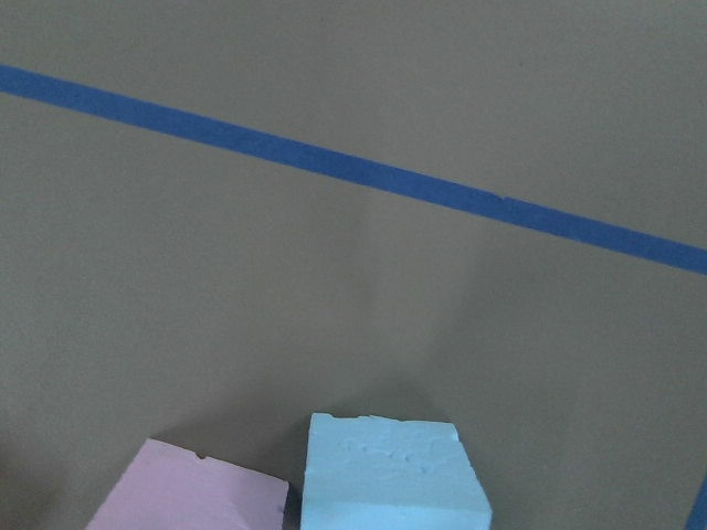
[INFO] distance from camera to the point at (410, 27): 7.6 inches
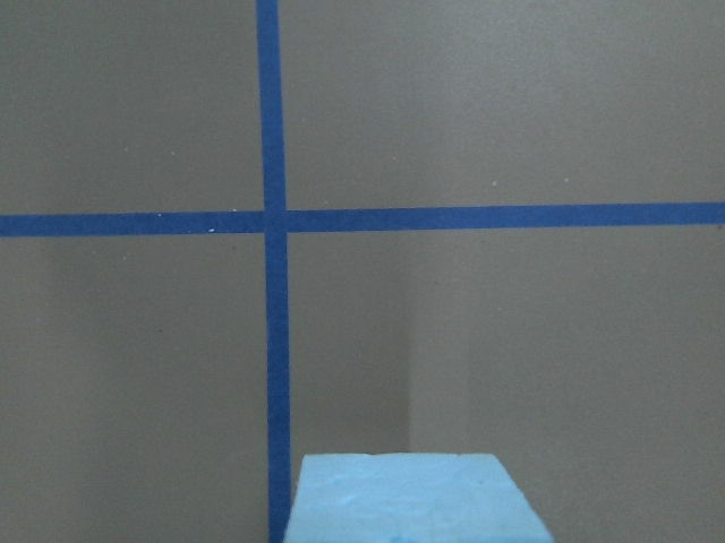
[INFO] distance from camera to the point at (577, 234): 9.2 inches
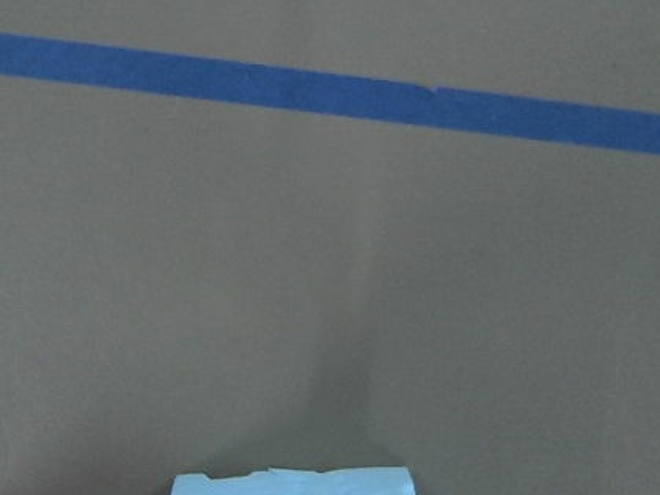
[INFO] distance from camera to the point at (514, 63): 7.1 inches
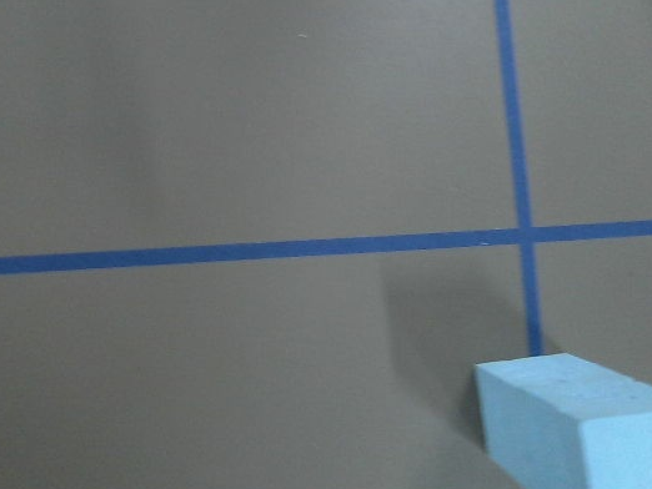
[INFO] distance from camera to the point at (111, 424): 13.4 inches
